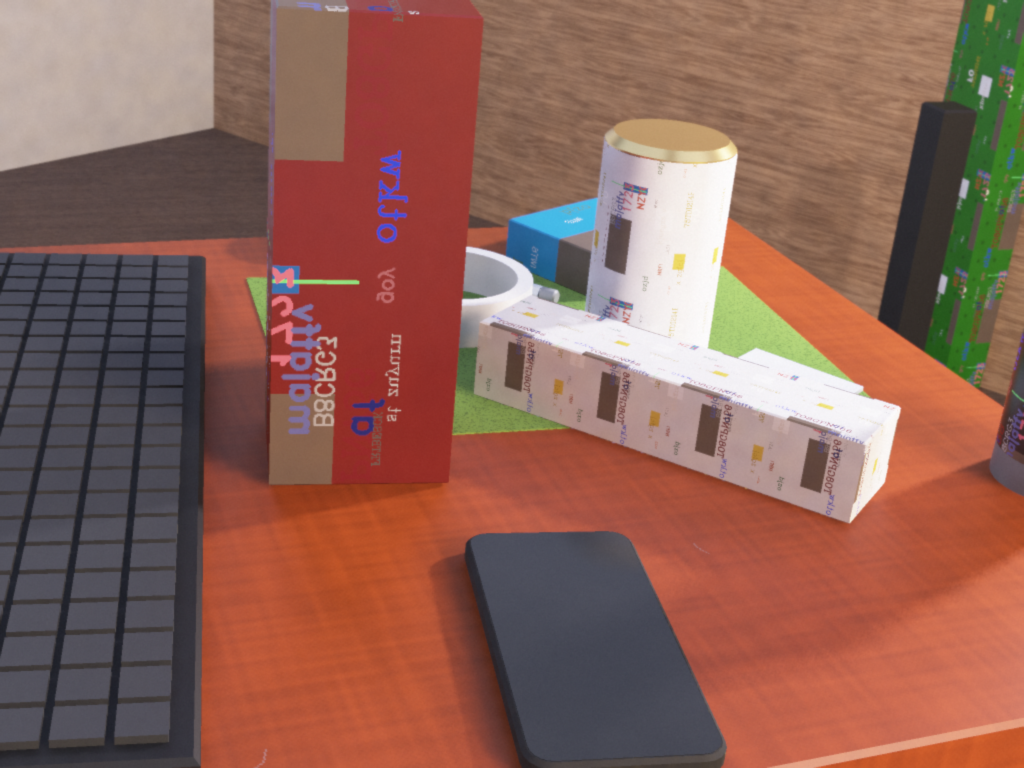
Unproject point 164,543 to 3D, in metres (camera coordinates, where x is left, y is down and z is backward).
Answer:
(0.129, 0.059, -0.541)

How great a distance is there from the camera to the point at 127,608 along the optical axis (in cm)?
50.1

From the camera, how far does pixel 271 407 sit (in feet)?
1.977

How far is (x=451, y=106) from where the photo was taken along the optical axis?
56.1 centimetres

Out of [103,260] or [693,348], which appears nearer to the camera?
[693,348]

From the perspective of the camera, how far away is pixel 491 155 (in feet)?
12.186

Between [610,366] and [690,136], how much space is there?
134 millimetres

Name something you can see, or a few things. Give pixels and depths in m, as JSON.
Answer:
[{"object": "phone", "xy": [587, 654], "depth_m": 0.515}, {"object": "can", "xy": [661, 226], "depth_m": 0.709}]

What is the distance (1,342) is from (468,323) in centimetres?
23.1

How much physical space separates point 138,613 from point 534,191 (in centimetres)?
321.7

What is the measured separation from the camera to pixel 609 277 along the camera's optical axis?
732 millimetres

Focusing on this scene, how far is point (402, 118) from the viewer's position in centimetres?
56.0

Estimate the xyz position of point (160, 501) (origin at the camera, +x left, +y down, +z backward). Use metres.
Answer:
(0.137, 0.046, -0.568)

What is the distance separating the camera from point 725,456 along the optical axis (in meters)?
0.652

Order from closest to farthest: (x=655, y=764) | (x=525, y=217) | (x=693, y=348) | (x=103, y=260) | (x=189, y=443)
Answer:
(x=655, y=764), (x=189, y=443), (x=693, y=348), (x=103, y=260), (x=525, y=217)

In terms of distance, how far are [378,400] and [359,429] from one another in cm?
1.5

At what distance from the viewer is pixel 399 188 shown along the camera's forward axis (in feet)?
1.876

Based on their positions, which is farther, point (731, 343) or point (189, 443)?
point (731, 343)
